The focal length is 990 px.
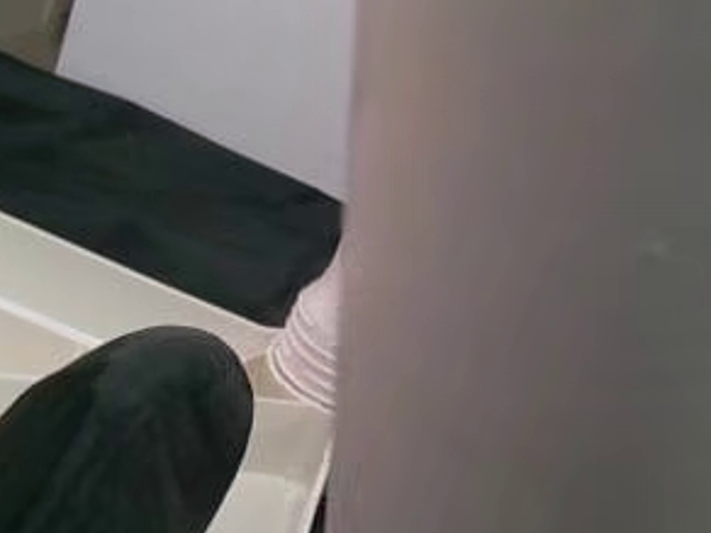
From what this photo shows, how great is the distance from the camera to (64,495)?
0.068m

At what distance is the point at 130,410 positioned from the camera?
7.9 cm

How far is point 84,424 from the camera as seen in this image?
0.249 ft

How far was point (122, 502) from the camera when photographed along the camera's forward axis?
2.82 inches

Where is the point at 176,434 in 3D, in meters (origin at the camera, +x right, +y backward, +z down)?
(-0.015, -0.084, 0.014)

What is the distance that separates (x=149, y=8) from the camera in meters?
0.519

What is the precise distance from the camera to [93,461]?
0.237 feet

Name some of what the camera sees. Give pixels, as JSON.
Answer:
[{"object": "threaded stub", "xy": [303, 344]}, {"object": "leg", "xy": [634, 293]}]

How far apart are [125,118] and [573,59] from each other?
50.7cm

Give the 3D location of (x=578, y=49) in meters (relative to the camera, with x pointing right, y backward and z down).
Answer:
(0.010, -0.041, -0.009)

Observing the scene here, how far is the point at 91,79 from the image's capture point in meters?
0.534

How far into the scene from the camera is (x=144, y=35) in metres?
0.523
